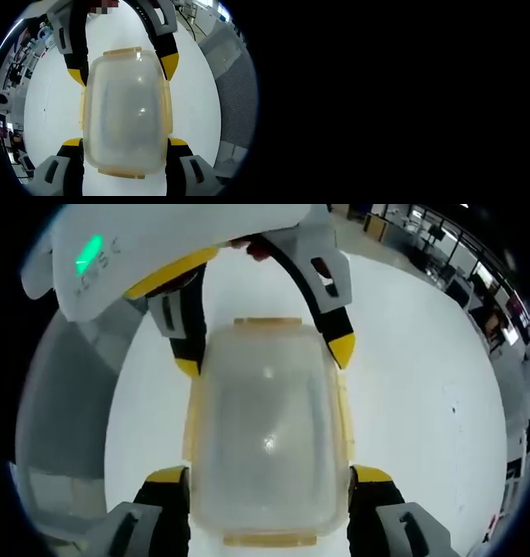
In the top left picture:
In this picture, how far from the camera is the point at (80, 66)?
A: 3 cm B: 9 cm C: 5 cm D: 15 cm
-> B
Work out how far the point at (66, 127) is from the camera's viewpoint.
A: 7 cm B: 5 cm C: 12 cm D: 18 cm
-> D
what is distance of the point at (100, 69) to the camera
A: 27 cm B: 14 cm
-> B
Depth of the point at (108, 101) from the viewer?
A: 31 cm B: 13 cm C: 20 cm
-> B
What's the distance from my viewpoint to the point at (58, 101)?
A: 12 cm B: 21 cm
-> B
